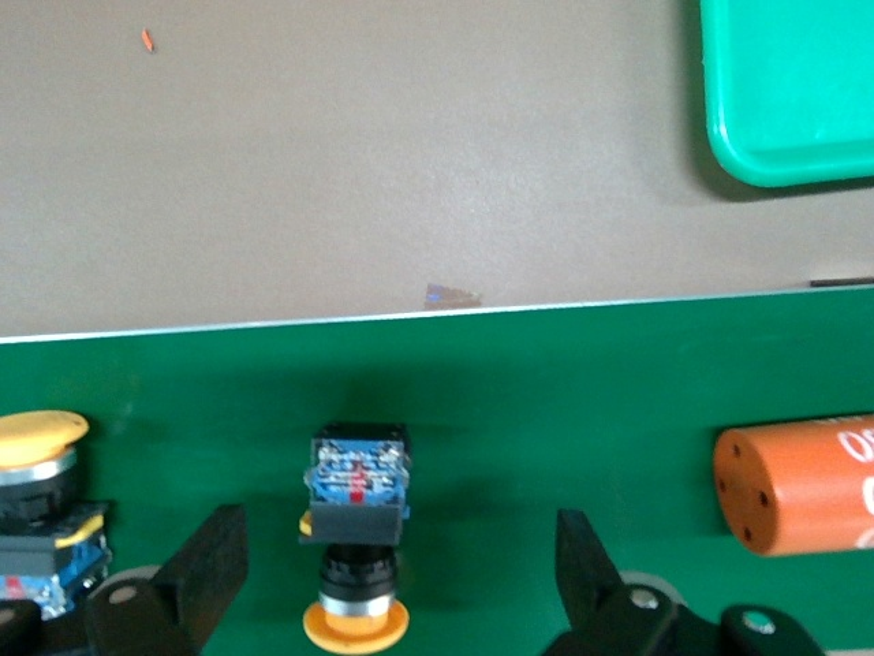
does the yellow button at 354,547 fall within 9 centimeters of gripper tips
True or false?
True.
